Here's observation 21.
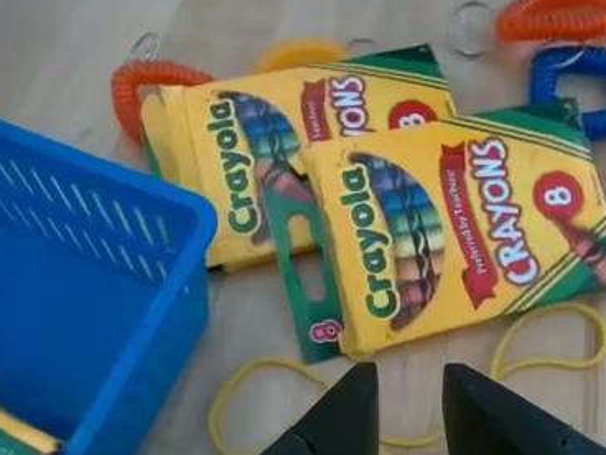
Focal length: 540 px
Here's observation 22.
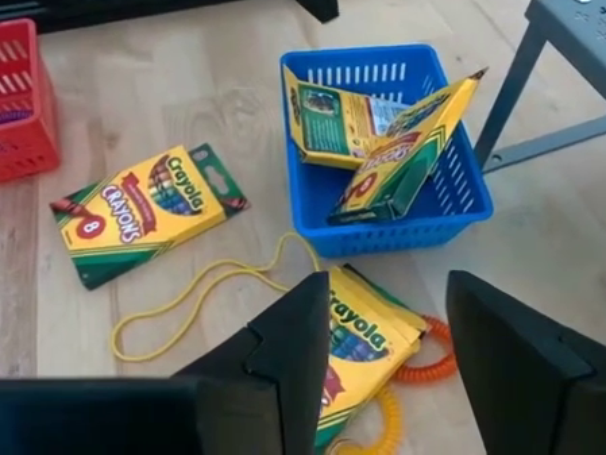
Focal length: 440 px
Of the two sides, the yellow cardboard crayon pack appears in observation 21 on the right.
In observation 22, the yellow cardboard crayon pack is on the left.
